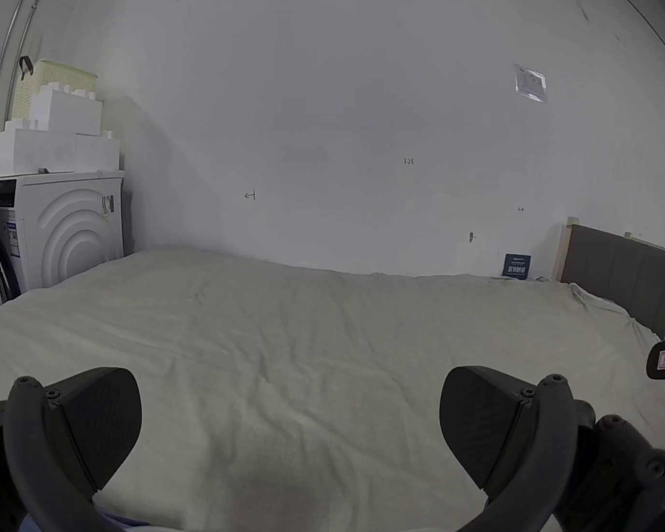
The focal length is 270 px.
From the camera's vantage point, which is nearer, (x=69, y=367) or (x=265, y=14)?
(x=69, y=367)

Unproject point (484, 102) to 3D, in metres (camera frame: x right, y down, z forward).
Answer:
(0.714, -0.693, 0.972)

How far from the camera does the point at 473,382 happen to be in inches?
3.11

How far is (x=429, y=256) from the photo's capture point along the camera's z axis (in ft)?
3.84

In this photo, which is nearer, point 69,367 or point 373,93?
point 69,367

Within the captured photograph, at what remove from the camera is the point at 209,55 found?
881 mm

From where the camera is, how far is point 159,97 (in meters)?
0.93

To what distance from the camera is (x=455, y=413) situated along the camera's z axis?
82 millimetres

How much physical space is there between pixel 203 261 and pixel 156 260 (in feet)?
0.60

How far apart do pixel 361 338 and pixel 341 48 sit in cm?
109.7

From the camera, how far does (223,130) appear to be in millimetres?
994

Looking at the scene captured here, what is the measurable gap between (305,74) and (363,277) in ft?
2.81

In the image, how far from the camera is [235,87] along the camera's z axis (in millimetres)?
937

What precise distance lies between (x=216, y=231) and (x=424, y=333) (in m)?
0.93

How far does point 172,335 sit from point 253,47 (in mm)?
1154

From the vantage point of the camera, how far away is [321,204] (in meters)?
1.10

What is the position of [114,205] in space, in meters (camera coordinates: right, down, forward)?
(-0.926, -0.241, 0.892)

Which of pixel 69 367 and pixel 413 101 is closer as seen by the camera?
pixel 69 367

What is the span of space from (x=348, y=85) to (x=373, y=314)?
88.5 cm

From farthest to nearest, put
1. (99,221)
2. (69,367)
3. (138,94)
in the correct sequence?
(138,94) → (99,221) → (69,367)

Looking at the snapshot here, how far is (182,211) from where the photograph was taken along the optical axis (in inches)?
42.97

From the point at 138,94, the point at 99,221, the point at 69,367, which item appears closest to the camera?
the point at 69,367

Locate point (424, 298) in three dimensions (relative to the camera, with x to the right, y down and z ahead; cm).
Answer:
(30.2, 11.0, 87.0)
